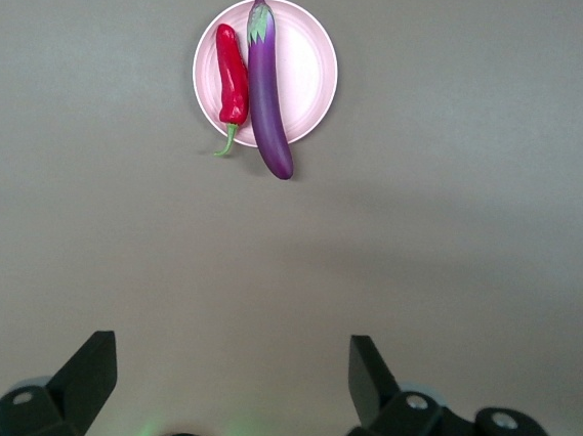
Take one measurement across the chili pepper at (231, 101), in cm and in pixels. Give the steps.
True span ≈ 15.7 cm
Endpoints: (231, 146), (233, 29)
Span in pixels = √((233 − 231)² + (146 − 29)²) = 117 px
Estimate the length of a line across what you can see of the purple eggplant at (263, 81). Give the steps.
True span ≈ 22.6 cm
Endpoints: (254, 4), (276, 176)
Span in pixels = √((276 − 254)² + (176 − 4)²) = 173 px
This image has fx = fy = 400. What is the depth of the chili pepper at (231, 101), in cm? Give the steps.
Depth = focal length × true span ÷ span in pixels = 400 × 15.7 ÷ 117 = 53.7 cm
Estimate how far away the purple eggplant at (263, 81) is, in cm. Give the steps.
Depth = focal length × true span ÷ span in pixels = 400 × 22.6 ÷ 173 = 52.3 cm
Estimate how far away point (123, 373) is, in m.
0.663
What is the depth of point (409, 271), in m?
0.627
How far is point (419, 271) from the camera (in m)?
0.627
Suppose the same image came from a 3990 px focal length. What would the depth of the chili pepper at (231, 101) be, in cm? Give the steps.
Depth = focal length × true span ÷ span in pixels = 3990 × 15.7 ÷ 117 = 535.4 cm
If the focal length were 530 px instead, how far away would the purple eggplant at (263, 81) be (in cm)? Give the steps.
Depth = focal length × true span ÷ span in pixels = 530 × 22.6 ÷ 173 = 69.2 cm
